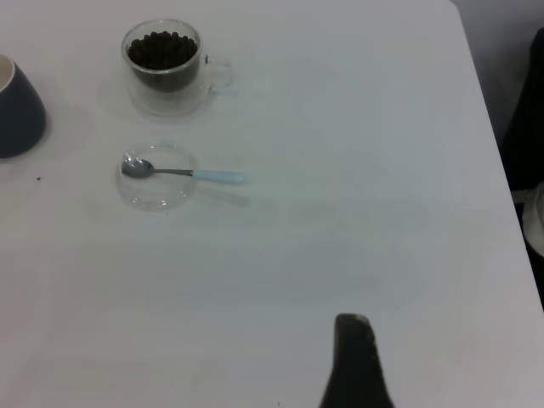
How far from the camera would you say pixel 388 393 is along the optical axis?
440mm

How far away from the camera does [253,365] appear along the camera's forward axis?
1.514 ft

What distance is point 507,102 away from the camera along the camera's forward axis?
3.342ft

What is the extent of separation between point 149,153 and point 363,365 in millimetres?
515

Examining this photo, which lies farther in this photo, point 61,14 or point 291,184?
point 61,14

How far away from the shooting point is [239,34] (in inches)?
27.21

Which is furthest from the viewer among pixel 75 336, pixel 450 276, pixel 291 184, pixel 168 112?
pixel 168 112

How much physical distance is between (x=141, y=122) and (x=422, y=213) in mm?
334

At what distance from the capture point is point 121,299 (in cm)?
49.1

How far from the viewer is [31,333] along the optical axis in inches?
18.58

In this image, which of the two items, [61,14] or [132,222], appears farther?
[61,14]

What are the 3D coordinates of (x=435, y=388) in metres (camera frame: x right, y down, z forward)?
(0.146, 0.157, 0.454)

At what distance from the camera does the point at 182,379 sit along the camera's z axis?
1.488 feet

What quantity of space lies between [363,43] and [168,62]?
0.872 feet

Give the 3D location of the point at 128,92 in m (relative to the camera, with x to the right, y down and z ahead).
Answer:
(-0.168, -0.141, 0.631)

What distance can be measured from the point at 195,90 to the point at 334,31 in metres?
0.214

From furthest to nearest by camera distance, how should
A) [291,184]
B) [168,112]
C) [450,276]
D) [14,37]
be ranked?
[14,37] → [168,112] → [291,184] → [450,276]

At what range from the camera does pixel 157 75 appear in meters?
0.549

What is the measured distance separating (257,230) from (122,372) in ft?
0.605

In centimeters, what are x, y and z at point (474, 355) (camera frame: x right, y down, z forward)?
(18.7, 13.3, 47.0)

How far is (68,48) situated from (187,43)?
19.3 cm

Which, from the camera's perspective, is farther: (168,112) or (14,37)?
(14,37)

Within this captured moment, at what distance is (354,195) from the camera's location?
1.832 feet
